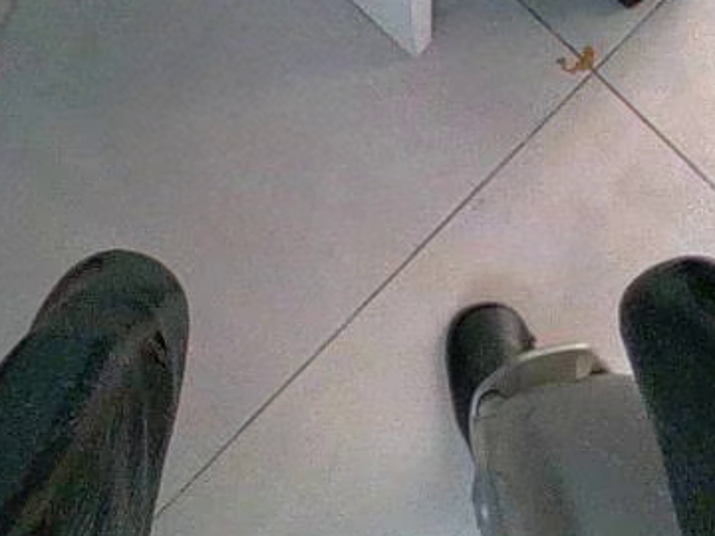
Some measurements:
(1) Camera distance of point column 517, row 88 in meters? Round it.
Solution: Approximately 0.61 m.
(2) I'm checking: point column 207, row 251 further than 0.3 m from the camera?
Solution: Yes.
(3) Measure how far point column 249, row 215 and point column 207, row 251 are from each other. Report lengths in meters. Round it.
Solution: Approximately 0.04 m.
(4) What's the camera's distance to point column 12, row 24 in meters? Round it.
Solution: Approximately 0.66 m.
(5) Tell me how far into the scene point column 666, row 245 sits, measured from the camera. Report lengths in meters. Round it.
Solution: Approximately 0.61 m.
